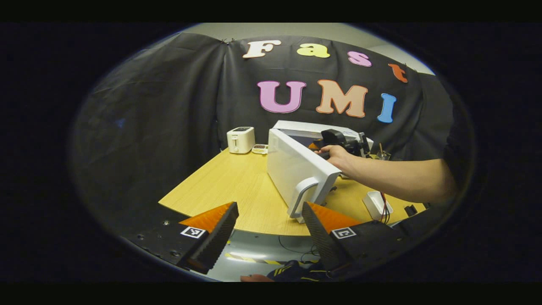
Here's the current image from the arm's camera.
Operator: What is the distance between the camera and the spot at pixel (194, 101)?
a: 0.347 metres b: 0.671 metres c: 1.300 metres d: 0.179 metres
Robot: b
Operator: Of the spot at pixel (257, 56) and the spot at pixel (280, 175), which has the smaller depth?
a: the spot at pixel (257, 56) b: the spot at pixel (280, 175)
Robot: b
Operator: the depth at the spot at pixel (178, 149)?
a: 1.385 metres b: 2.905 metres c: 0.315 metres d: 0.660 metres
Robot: d
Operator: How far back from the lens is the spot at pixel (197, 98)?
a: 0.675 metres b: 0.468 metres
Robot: a
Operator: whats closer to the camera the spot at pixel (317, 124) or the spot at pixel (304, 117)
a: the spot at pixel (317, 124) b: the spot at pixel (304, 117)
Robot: a
